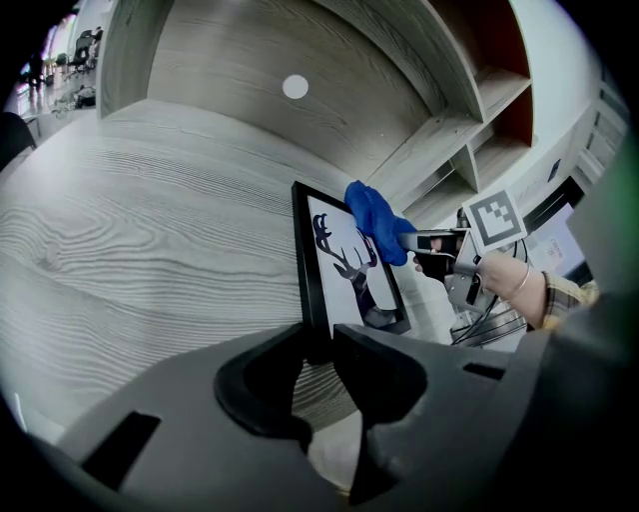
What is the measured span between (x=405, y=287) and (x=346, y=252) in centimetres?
16.2

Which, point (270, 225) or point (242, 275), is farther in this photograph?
point (270, 225)

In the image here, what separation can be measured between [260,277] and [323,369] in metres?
0.090

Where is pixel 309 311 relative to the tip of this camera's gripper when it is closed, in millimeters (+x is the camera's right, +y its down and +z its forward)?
(-17, -6, 11)

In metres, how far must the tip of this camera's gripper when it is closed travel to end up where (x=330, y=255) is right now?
0.071

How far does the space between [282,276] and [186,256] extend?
7.7 cm

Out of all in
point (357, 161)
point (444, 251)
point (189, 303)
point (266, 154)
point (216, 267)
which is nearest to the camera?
point (189, 303)

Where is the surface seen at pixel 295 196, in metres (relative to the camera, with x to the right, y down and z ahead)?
(-0.031, -0.074, 0.183)

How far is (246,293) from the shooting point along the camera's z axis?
102mm

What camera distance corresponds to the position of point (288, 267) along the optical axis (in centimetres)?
13.6

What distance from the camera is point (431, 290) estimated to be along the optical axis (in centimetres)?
34.0

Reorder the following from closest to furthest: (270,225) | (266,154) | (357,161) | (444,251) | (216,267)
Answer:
(216,267) → (270,225) → (444,251) → (266,154) → (357,161)

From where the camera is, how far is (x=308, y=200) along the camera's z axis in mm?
193

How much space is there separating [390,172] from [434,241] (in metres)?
0.270

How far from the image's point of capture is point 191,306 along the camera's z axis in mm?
76

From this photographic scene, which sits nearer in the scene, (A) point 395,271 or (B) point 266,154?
(B) point 266,154

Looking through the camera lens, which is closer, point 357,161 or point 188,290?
point 188,290

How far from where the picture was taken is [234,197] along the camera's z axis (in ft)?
0.450

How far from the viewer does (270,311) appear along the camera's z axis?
10.6 centimetres

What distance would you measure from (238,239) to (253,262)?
24 millimetres

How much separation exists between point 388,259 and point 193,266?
238 millimetres

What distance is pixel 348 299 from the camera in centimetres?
14.4

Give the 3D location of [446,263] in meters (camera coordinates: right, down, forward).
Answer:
(0.191, 0.013, 0.187)

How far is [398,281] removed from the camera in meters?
0.246

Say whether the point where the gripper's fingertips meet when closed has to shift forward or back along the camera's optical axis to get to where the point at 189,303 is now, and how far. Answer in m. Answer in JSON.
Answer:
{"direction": "back", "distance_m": 0.034}

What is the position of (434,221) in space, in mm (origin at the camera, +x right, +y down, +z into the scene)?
(447, -130, 495)

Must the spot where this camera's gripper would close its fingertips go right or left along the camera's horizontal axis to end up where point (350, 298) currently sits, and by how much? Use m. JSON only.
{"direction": "right", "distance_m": 0.023}
